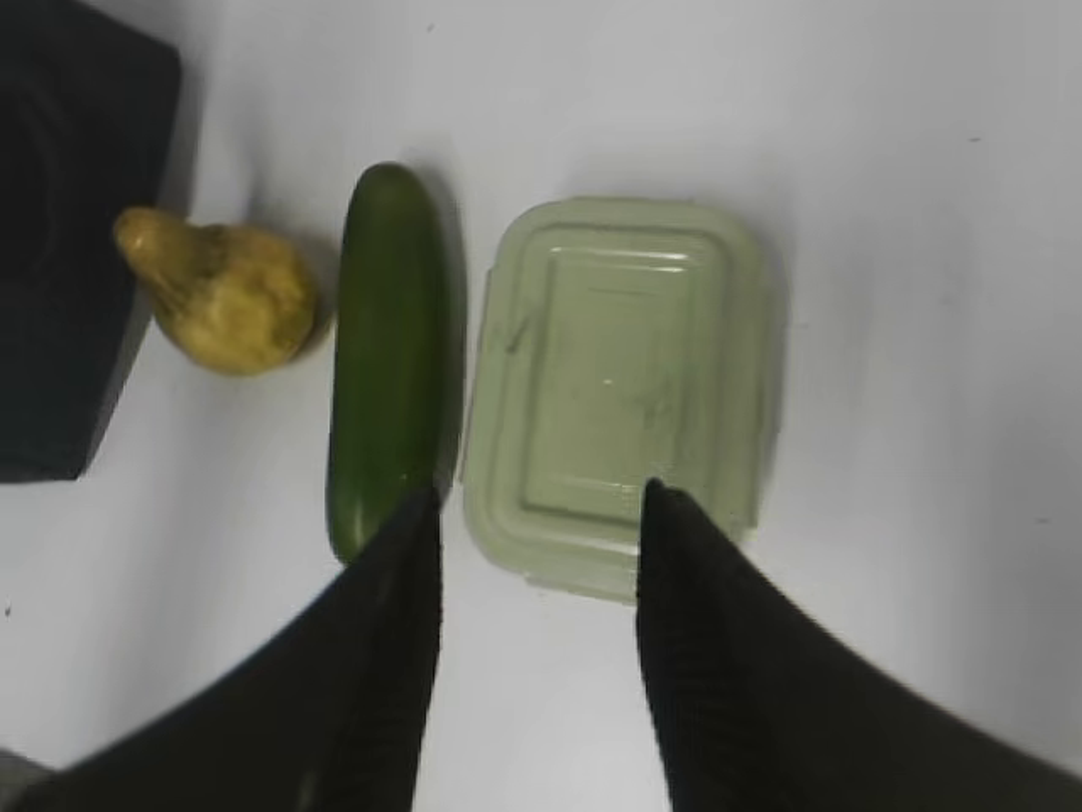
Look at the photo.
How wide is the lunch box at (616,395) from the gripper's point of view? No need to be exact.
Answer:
The estimated width of the lunch box at (616,395) is 13 cm.
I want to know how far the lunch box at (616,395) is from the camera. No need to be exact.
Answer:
From where the picture was taken, the lunch box at (616,395) is about 30 cm away.
